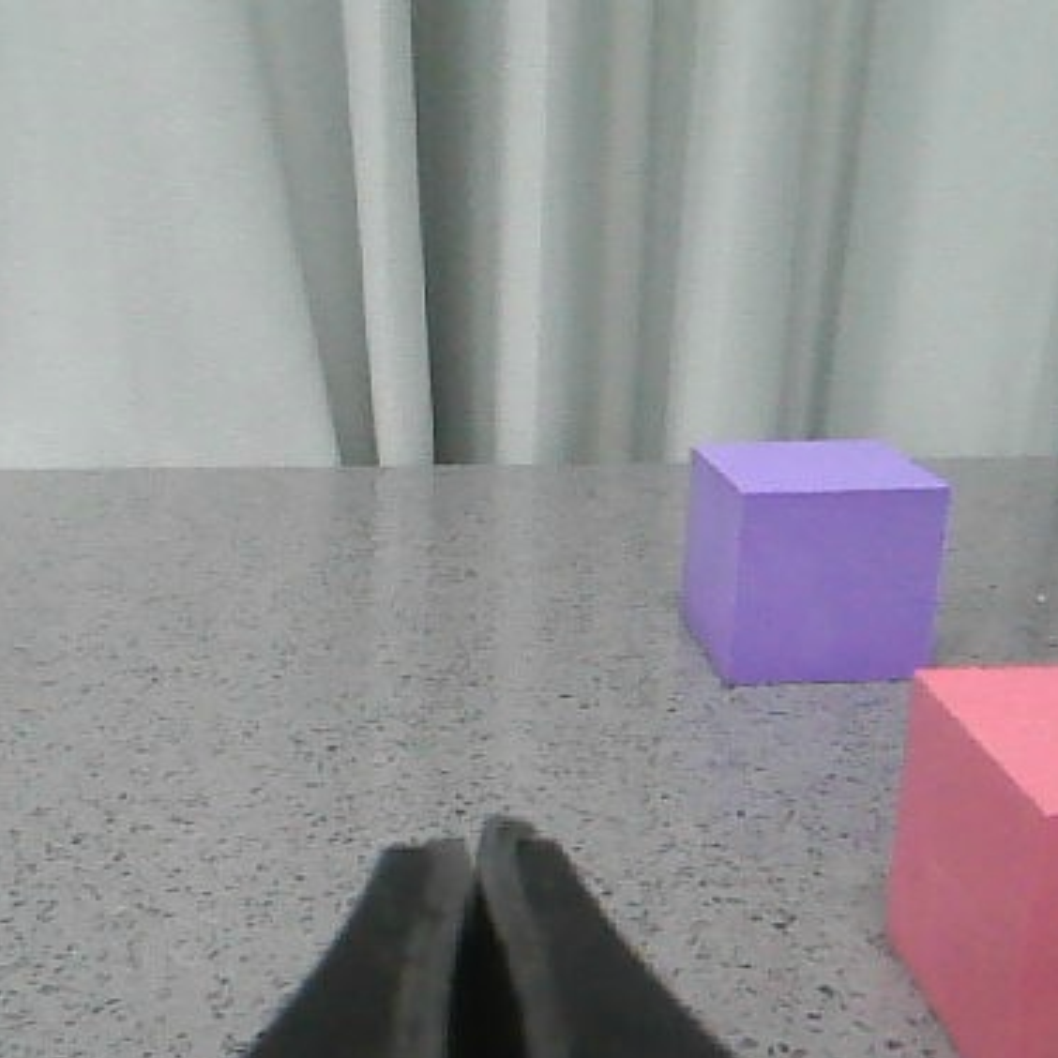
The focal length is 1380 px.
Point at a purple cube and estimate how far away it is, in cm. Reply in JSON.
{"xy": [817, 536], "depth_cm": 39.4}
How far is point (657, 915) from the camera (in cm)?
29.5
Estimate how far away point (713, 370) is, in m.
0.662
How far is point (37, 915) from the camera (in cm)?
29.6
